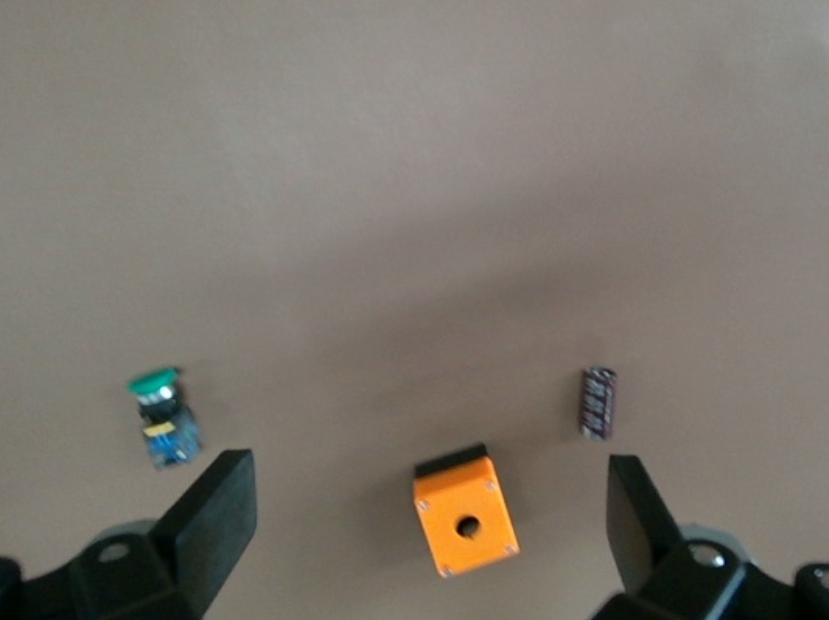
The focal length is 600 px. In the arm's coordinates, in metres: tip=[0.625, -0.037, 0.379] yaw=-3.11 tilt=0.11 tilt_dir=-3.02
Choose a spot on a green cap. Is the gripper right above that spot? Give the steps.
Green cap: at (146, 384)
Going straight down, the gripper lands at: (414, 273)
Offset right in the image ≈ -0.223 m
Offset up in the image ≈ -0.082 m
Image right, in the arm's axes = (cos(yaw), sin(yaw)) = (cos(-3.11), sin(-3.11)) = (-1.000, -0.032)
Image up, in the arm's axes = (-sin(yaw), cos(yaw)) = (0.032, -1.000)
Move = offset right × image right + offset up × image up = -0.223 × (-1.000, -0.032) + (-0.082) × (0.032, -1.000) = (0.220, 0.089) m
Goal = tip + move = (0.625, -0.037) + (0.220, 0.089) = (0.845, 0.052) m
Length of the move = √(0.220² + 0.089²) = 0.237 m
Lined up (within 0.02 m)? 0.237 ≥ 0.02, so no
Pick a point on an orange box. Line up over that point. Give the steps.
Orange box: at (464, 516)
Going straight down, the gripper lands at: (414, 273)
Offset right in the image ≈ 0.037 m
Offset up in the image ≈ -0.209 m
Image right, in the arm's axes = (cos(yaw), sin(yaw)) = (cos(-3.11), sin(-3.11)) = (-1.000, -0.032)
Image up, in the arm's axes = (-sin(yaw), cos(yaw)) = (0.032, -1.000)
Move = offset right × image right + offset up × image up = 0.037 × (-1.000, -0.032) + (-0.209) × (0.032, -1.000) = (-0.044, 0.208) m
Goal = tip + move = (0.625, -0.037) + (-0.044, 0.208) = (0.581, 0.171) m
Length of the move = √((-0.044)² + 0.208²) = 0.213 m
Lined up before moving (within 0.02 m)? 0.213 ≥ 0.02, so no
